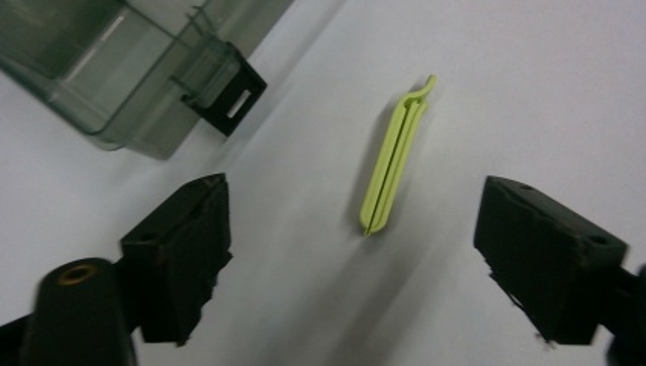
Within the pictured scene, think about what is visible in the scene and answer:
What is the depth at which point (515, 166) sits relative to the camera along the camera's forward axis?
0.134m

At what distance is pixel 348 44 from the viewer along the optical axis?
0.142 m

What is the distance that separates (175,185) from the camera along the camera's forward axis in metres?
0.137

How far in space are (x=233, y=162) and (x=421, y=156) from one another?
0.077 meters

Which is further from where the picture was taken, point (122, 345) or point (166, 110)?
point (166, 110)

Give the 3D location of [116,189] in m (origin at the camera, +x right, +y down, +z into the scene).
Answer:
(-0.087, 0.003, 0.138)

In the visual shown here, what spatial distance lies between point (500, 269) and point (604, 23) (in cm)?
13.0

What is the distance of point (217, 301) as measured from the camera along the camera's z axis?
0.131 meters

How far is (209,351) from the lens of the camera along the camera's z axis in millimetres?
128

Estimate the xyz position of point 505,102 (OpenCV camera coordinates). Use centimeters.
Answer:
(7.6, -3.3, 13.7)

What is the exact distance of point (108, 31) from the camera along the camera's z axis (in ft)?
0.480

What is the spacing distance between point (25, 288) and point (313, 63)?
0.493 feet

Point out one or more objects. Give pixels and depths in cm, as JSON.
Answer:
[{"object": "slim yellow-green clip", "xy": [393, 163], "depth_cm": 12.4}]

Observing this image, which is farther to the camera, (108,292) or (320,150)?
(320,150)

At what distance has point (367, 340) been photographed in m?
0.127

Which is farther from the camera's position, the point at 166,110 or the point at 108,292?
the point at 166,110

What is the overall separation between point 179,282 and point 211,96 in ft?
0.231

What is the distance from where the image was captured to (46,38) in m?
0.130
